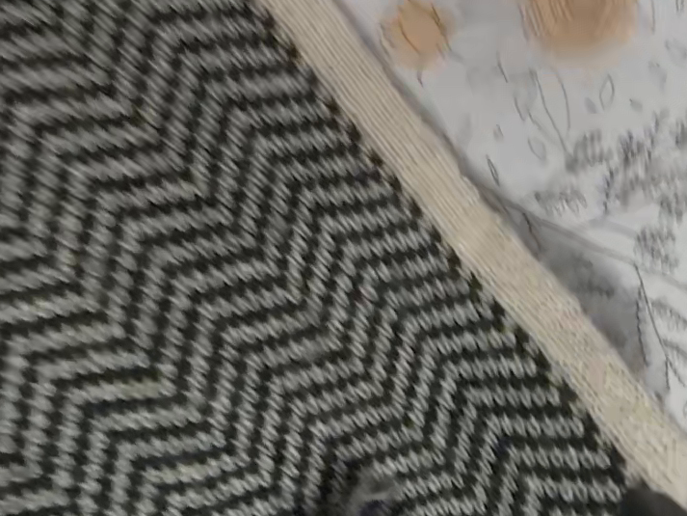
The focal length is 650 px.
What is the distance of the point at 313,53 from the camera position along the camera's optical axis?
0.176 m

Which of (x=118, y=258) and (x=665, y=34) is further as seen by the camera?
(x=665, y=34)

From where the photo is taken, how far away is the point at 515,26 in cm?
19.3

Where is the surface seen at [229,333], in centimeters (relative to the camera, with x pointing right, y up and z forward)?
(-3.2, -1.8, 18.4)

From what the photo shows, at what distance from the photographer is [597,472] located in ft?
0.753

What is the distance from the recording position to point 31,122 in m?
0.159

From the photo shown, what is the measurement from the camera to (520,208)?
8.08 inches

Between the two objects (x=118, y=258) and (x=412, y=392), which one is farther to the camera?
(x=412, y=392)

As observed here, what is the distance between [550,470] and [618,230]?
0.242 ft

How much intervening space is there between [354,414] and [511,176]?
0.268ft

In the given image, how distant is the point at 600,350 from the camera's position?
22.2 centimetres

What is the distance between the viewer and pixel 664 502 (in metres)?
0.091

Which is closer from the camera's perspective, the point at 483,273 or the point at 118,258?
the point at 118,258

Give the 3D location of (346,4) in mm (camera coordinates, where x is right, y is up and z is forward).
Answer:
(1, 68, 177)

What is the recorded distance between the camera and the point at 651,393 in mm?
232

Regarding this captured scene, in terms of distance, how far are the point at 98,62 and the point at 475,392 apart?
142mm

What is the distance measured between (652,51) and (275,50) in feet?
0.398

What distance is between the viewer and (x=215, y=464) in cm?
19.0

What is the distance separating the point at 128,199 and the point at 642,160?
0.159 m

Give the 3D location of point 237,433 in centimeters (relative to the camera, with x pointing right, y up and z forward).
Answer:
(-3.1, -4.5, 19.0)

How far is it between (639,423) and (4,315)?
19.9cm
